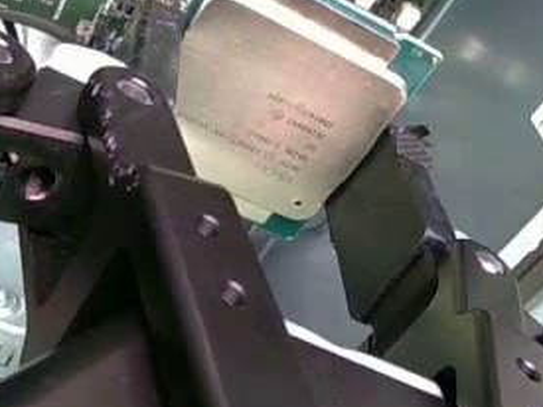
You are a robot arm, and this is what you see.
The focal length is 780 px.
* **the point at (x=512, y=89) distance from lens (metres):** 0.266
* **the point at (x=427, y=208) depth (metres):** 0.138
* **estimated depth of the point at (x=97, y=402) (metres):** 0.071
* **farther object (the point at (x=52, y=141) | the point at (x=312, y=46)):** point at (x=312, y=46)
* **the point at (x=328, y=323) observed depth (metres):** 0.322
